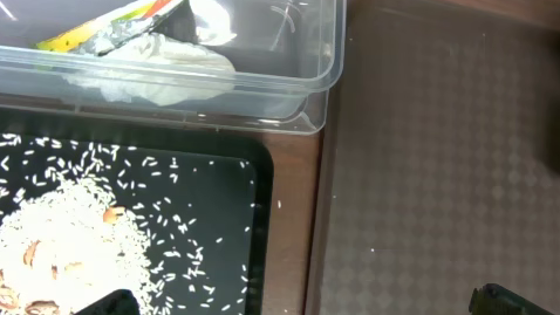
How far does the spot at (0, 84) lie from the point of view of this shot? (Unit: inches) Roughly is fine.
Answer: Looks like 11in.
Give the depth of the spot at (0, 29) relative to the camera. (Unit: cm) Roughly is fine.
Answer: It's about 32cm away.
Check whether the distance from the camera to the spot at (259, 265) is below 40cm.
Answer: Yes
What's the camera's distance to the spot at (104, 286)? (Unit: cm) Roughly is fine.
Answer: Maybe 29cm.
